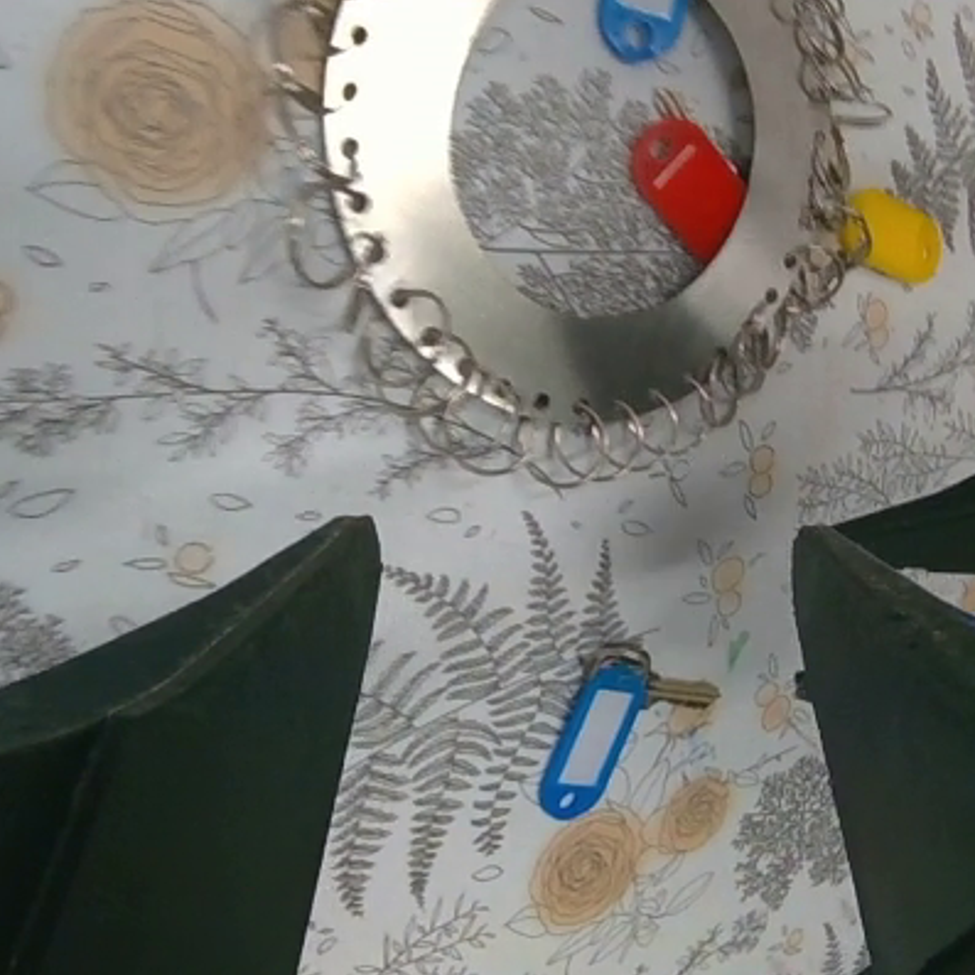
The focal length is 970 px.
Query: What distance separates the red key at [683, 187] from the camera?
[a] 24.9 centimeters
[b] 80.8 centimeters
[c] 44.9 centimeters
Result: a
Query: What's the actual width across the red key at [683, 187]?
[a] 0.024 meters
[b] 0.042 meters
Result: a
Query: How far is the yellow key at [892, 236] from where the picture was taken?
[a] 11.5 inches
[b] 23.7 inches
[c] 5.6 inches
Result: a
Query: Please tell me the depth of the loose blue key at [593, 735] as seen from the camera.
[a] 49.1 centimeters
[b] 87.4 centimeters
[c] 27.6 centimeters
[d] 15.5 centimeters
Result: c
